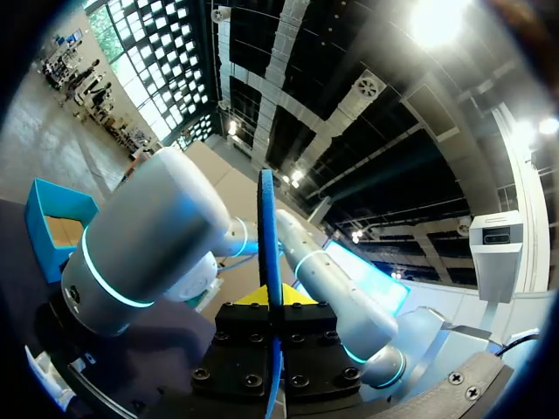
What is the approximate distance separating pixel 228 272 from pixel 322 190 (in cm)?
763.4

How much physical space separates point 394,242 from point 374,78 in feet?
23.56

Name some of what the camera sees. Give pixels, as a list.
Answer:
- insole [268, 227]

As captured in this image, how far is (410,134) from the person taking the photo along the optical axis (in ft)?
13.16

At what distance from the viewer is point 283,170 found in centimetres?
978.2

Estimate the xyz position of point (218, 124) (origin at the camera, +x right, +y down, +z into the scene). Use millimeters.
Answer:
(-3593, -5428, 9884)

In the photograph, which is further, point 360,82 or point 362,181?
point 362,181

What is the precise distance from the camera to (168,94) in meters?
6.04

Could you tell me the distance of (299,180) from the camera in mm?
9383

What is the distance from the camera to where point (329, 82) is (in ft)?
14.43

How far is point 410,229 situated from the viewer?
6249mm

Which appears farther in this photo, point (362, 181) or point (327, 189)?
point (327, 189)

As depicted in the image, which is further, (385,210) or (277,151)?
(277,151)

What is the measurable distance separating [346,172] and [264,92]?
14.830 feet

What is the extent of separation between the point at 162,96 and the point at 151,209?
367.50 inches

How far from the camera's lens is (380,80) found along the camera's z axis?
3341 mm

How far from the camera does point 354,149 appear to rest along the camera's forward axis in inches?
236.39

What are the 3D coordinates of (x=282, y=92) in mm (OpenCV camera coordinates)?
(161, -4302, 5570)
